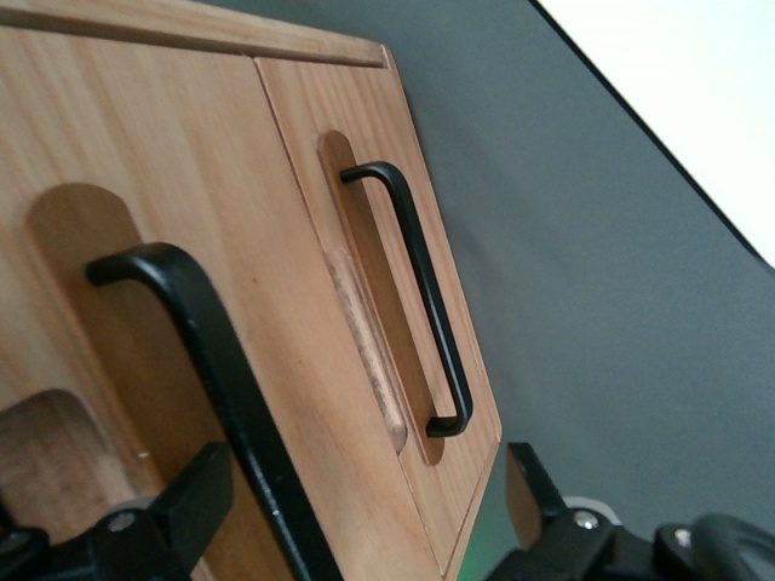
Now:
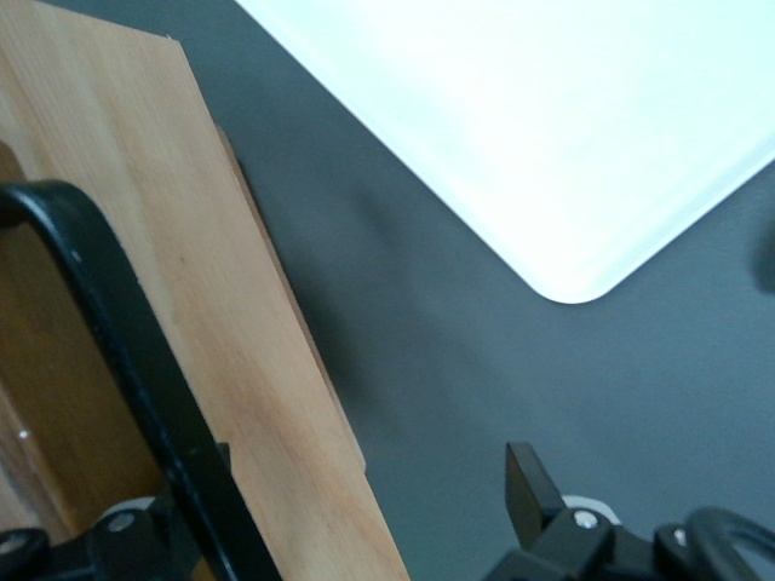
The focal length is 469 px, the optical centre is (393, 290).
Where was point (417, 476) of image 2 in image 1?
[558, 444]
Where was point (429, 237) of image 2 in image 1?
[633, 193]
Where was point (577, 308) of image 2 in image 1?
out of view
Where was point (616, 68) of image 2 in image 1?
out of view
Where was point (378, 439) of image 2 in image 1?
[520, 404]
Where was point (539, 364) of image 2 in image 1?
[739, 343]
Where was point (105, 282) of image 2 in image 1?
on the gripper
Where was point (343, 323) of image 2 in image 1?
[504, 281]
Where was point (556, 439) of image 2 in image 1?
[738, 423]
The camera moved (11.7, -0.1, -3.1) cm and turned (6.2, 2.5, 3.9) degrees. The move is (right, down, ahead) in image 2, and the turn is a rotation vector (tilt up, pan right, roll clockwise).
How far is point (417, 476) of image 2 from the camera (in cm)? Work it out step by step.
Match in image 1: (558, 444)
Lens distortion: small
Without the rotation = (558, 444) rotated by (-6.2, -2.5, -3.9) degrees = (554, 488)
Disparity in x = 554 − 417 = 137 px
Pixels from centre = 554 − 393 = 161 px
Depth = (focal length × move right − pixels from centre × move ahead) / disparity = (469 × 11.7 − 161 × (-3.1)) / 137 = (5487.3 − (-499.1)) / 137 = 5986.4 / 137 = 43.7 cm
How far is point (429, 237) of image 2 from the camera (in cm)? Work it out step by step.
Match in image 1: (633, 193)
Lens distortion: small
Without the rotation = (633, 193) rotated by (-6.2, -2.5, -3.9) degrees = (599, 232)
Disparity in x = 599 − 429 = 170 px
Pixels from centre = 599 − 393 = 206 px
Depth = (focal length × move right − pixels from centre × move ahead) / disparity = (469 × 11.7 − 206 × (-3.1)) / 170 = (5487.3 − (-638.6)) / 170 = 6125.9 / 170 = 36.0 cm
